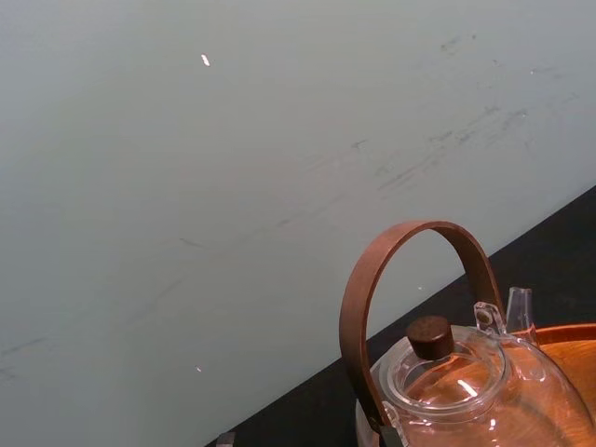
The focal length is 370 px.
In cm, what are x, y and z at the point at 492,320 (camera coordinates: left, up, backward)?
(-10.9, -5.5, -20.9)

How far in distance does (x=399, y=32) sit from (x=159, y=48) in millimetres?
254

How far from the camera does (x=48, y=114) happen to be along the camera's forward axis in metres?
0.336

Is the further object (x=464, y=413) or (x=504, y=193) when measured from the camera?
(x=504, y=193)

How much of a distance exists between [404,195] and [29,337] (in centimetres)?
43.4

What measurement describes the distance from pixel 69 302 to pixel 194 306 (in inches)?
4.83

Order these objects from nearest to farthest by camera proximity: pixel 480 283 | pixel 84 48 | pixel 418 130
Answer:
pixel 480 283, pixel 84 48, pixel 418 130

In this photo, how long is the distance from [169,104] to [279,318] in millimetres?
261

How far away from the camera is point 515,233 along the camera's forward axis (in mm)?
507

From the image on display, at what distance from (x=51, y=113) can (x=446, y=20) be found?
42.6 centimetres

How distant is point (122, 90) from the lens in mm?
347

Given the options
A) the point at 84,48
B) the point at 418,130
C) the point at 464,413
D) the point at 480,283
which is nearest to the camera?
the point at 464,413

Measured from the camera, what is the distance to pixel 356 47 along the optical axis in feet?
1.303

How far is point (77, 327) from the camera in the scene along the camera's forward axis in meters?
0.378

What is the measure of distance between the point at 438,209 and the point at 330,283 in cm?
16.7

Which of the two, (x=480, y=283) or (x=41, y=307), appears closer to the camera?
(x=480, y=283)

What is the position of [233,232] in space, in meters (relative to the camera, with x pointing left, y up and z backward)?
(0.073, -0.009, -0.398)

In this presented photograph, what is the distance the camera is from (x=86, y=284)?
1.220ft

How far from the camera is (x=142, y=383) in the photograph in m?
0.407

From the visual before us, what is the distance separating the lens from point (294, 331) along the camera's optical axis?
44.1 centimetres

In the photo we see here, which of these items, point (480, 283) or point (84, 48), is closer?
point (480, 283)

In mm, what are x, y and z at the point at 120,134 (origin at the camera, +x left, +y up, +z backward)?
(174, 86, -353)

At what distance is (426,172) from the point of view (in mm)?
453
